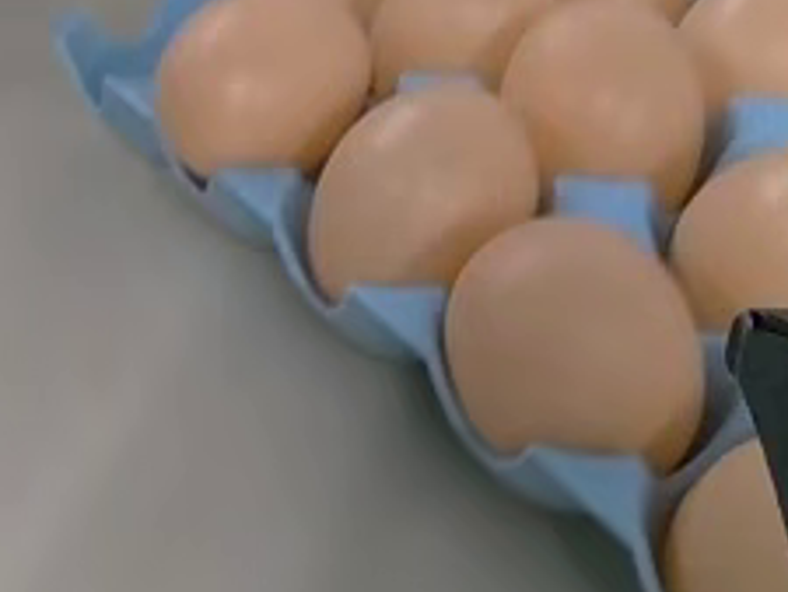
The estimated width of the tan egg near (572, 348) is 0.043 m.
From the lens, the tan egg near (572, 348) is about 0.239 m away.
